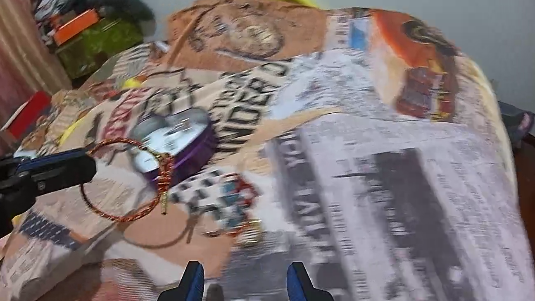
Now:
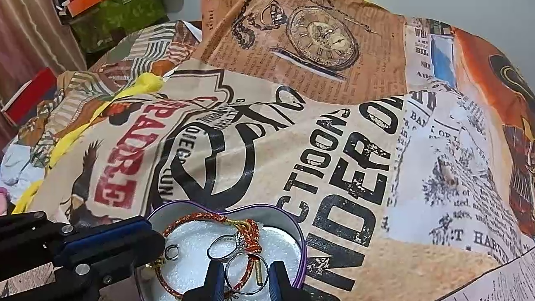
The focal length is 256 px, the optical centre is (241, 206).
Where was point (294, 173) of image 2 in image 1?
[215, 102]
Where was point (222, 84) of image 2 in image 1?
[183, 79]
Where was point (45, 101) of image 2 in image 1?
[43, 116]
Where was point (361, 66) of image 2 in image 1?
[285, 51]
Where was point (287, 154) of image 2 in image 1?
[212, 95]
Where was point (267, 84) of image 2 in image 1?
[214, 73]
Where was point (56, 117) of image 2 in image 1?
[55, 127]
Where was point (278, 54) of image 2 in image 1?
[220, 52]
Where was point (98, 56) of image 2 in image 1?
[84, 79]
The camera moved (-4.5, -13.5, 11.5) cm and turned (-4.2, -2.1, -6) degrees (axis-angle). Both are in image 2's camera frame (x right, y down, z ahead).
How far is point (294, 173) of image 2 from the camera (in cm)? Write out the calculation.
In image 1: (215, 102)
Lens distortion: too large to triangulate
Depth by eye ≈ 18.5 cm
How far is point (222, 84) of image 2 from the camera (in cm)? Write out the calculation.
In image 1: (183, 79)
Lens distortion: too large to triangulate
Depth by eye ≈ 35.7 cm
